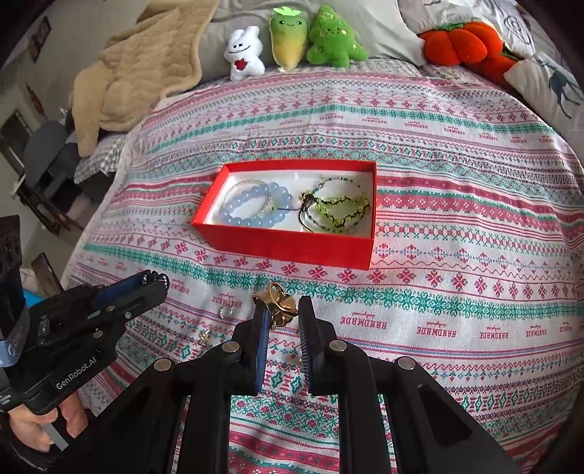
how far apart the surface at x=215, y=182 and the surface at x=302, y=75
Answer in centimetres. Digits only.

34.4

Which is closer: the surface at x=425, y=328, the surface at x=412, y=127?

surface at x=425, y=328

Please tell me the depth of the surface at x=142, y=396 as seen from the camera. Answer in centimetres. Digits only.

4.7

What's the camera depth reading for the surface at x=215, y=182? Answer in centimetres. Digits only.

25.1

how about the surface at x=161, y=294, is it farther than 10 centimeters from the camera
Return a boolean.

true

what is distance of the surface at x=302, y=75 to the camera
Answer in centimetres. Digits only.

38.3

